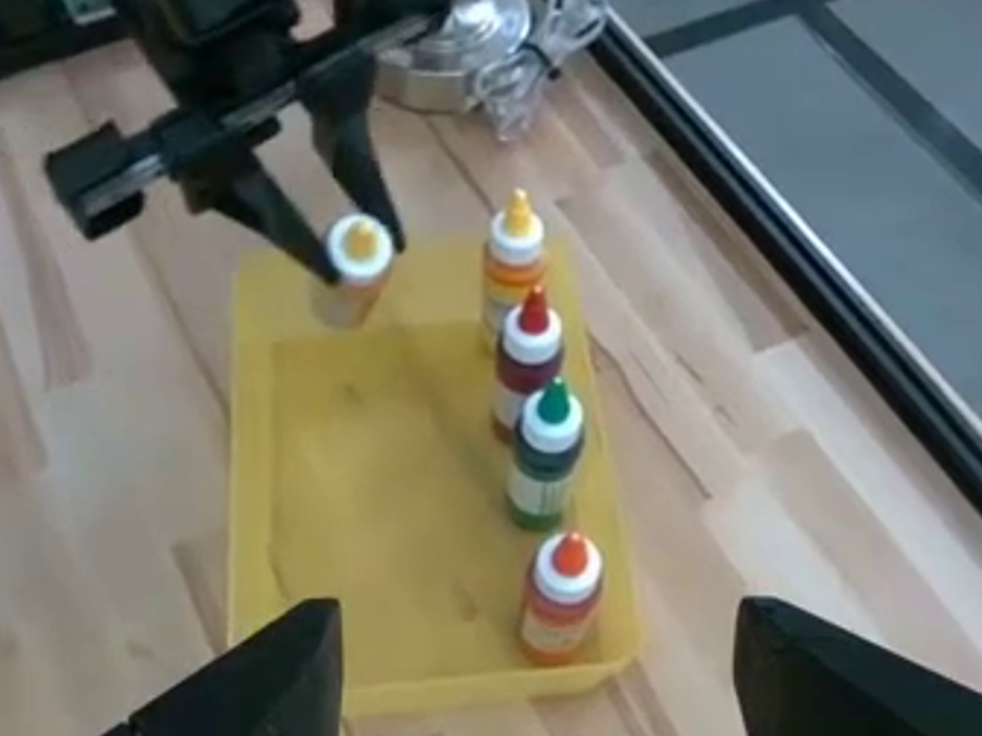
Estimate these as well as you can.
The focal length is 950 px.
How much further along its pointing direction must the tool tip go to reach the level of the yellow tray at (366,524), in centimeters?
38.2 centimetres
Is the gripper currently to the right of the yellow tray, so that it must move left?
yes
